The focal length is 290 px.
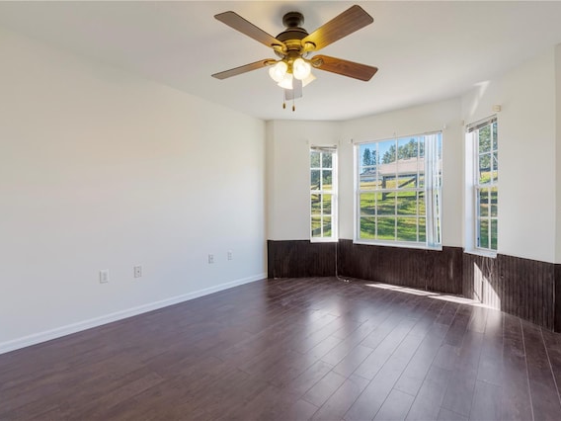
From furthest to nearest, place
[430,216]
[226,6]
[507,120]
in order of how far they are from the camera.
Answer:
[430,216] → [507,120] → [226,6]

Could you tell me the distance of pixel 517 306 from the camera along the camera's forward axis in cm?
319

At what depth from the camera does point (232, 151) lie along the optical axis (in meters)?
4.53

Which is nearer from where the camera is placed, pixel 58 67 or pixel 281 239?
pixel 58 67

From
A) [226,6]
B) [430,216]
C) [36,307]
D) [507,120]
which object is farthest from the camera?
[430,216]

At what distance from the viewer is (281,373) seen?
2.15 metres

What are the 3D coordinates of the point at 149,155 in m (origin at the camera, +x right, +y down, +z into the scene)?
(-1.54, -0.65, 3.44)

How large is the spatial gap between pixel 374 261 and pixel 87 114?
433 cm

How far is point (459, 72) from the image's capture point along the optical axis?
3.23 m

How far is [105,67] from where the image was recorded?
3052 mm

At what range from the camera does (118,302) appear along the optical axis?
3158mm

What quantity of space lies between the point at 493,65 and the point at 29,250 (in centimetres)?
486

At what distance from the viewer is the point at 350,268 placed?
16.5 feet

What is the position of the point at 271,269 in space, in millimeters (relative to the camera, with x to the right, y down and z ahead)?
(-162, 1013, 5020)

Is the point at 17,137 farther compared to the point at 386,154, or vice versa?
the point at 386,154

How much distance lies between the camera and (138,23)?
92.7 inches

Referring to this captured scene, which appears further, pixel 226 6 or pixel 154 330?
pixel 154 330

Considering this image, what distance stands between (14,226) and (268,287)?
9.97 ft

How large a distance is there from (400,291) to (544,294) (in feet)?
5.33

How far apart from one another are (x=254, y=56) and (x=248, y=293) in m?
2.97

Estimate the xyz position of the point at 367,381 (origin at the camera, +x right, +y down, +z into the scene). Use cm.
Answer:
(61, 119, 203)

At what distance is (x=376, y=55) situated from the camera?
111 inches

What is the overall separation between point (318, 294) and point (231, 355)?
1873mm
